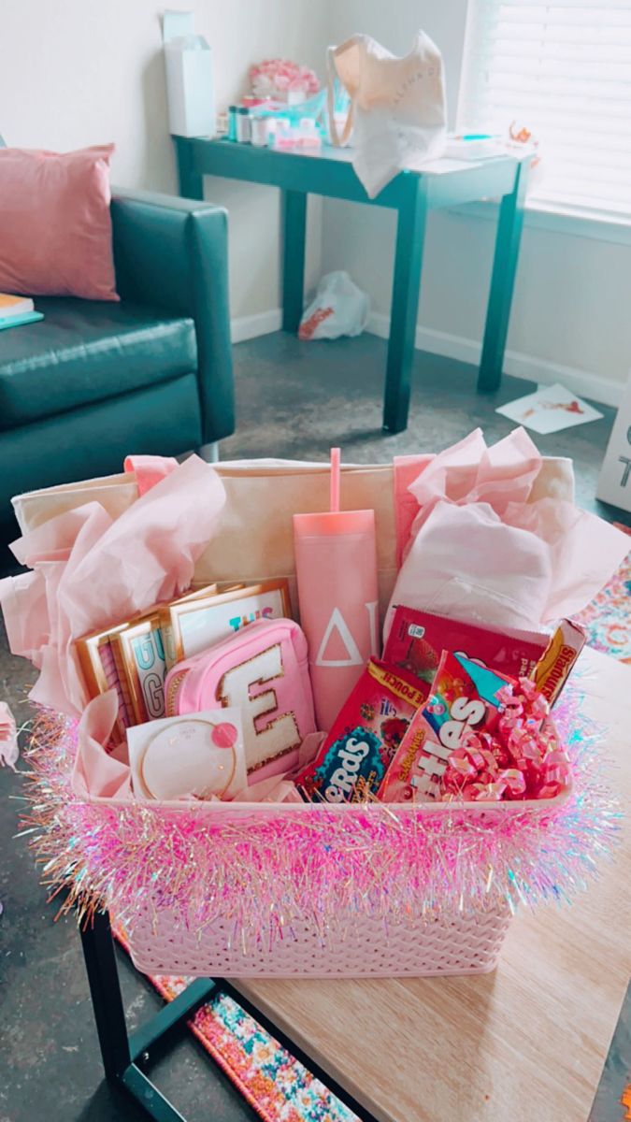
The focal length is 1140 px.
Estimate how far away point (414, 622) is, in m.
0.951
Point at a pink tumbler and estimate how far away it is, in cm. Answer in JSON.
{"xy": [336, 596], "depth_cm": 98.5}
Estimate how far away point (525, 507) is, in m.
0.994
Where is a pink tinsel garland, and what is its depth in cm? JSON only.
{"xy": [314, 849], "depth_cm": 80.4}
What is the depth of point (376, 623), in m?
1.007
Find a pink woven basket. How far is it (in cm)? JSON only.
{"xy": [340, 925], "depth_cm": 84.5}
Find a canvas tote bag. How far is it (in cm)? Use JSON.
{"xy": [273, 511], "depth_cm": 100.6}
